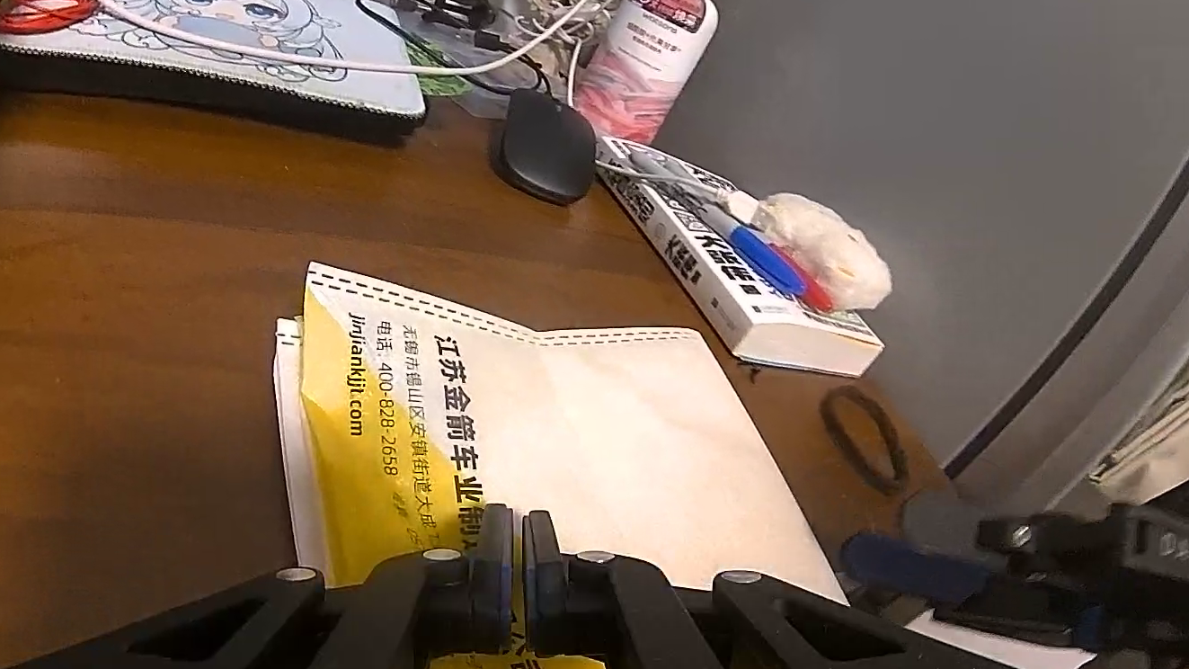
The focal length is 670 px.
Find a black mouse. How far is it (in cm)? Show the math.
Location: (545, 149)
Edge pixels: (497, 123), (595, 169)
Apparent size = √((595 − 497)² + (169 − 123)²) = 108 px
True size ≈ 6.2 cm
Depth = focal length × true size ÷ apparent size = 670 × 6.2 ÷ 108 = 38.5 cm
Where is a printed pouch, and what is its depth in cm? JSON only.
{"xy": [212, 32], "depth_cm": 27.2}
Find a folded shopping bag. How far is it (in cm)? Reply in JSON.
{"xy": [572, 428], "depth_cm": 20.2}
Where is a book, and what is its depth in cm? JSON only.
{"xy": [742, 266], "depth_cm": 34.0}
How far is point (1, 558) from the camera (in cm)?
10.7
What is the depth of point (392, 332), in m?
0.19
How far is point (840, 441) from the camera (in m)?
0.30
